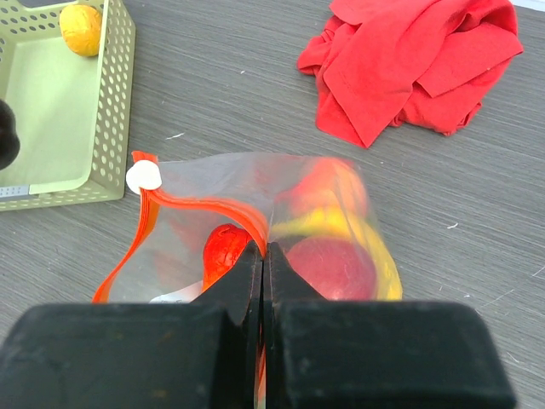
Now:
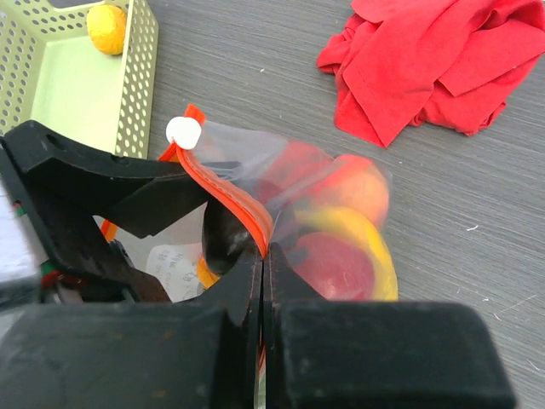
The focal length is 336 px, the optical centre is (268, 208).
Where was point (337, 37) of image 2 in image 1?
[317, 39]
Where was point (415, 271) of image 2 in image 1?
[399, 270]
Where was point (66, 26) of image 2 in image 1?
[38, 27]
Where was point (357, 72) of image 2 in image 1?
[337, 74]
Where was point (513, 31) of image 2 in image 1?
[487, 33]
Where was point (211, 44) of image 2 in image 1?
[190, 46]
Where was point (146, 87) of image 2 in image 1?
[124, 89]
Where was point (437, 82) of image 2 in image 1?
[415, 83]
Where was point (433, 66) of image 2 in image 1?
[411, 67]
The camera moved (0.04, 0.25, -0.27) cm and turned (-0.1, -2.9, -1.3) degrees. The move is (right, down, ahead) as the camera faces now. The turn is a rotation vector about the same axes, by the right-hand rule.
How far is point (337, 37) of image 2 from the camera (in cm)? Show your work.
In image 1: (317, 39)
Lens distortion: small
Corrected for the turn = (317, 39) rotated by (0.1, 2.9, 1.3) degrees = (338, 38)
Disparity in x = 338 − 337 = 1 px, too small to triangulate
Estimated depth ≈ 40.0 cm
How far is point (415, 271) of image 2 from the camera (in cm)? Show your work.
In image 1: (399, 270)
Lens distortion: small
Corrected for the turn = (399, 270) rotated by (0.1, 2.9, 1.3) degrees = (417, 274)
Disparity in y = 274 − 271 = 3 px, too small to triangulate
Estimated depth ≈ 34.6 cm
